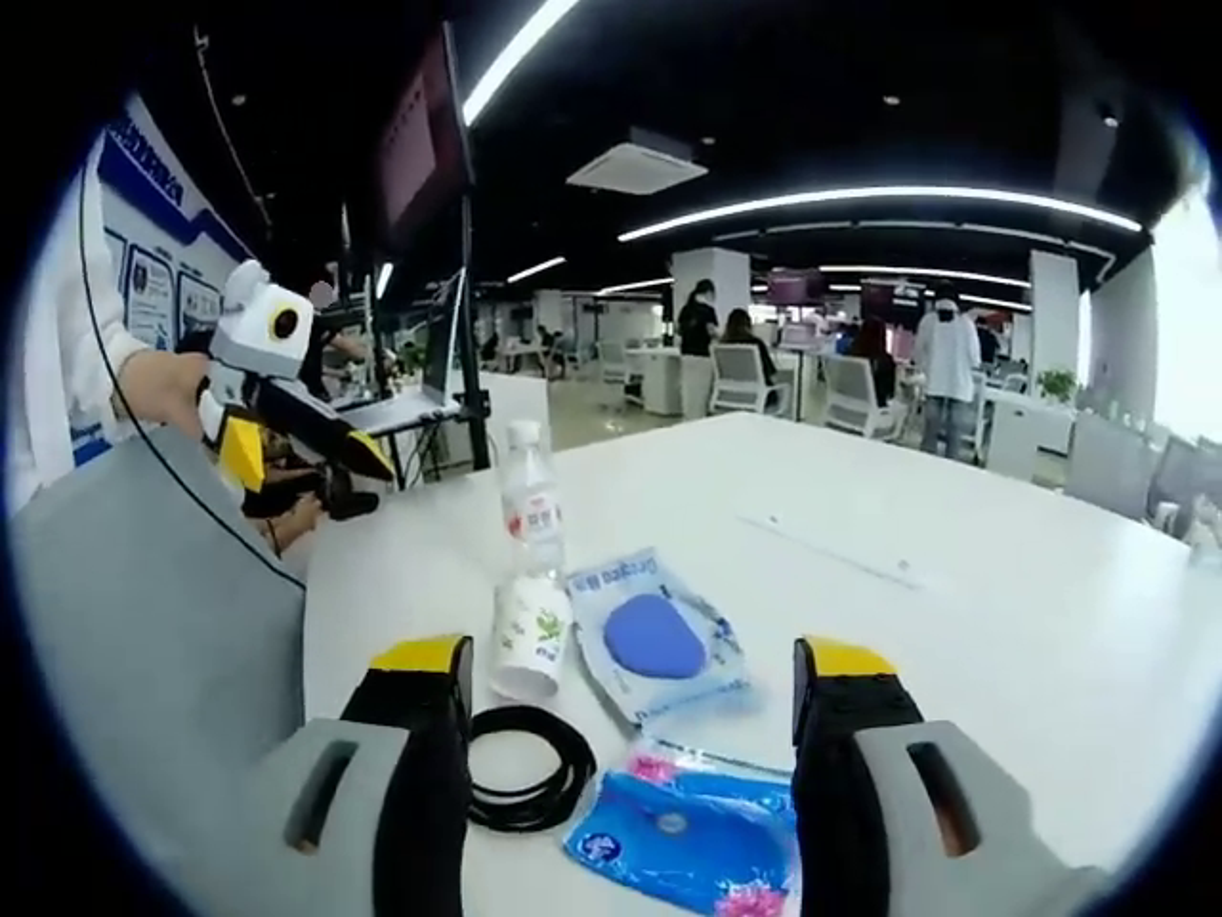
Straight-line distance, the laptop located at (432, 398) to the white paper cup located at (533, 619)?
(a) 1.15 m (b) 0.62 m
b
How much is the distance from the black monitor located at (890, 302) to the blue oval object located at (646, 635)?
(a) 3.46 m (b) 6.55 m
a
